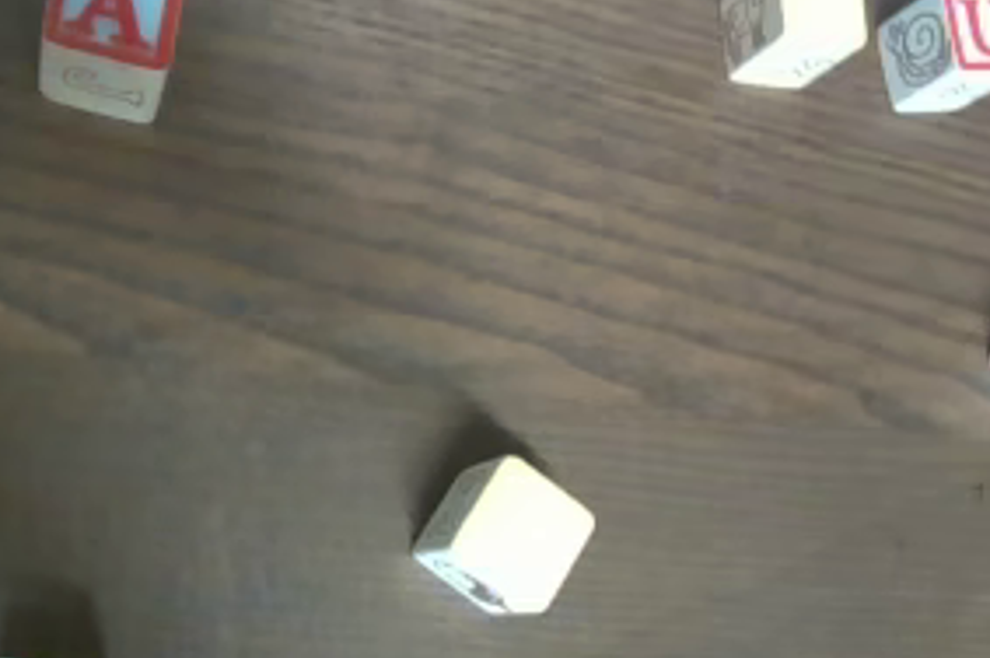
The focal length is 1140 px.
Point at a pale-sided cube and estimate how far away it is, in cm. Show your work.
Pixel: (792, 8)
Opposite edges: (722, 17), (865, 17)
Span in the image = 865 − 722 = 143 px
True span ≈ 4.2 cm
Distance from the camera = focal length × true span ÷ span in the image = 1140 × 4.2 ÷ 143 = 33.5 cm
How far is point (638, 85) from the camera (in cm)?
35.1
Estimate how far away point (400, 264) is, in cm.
31.9
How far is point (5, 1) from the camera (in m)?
0.292
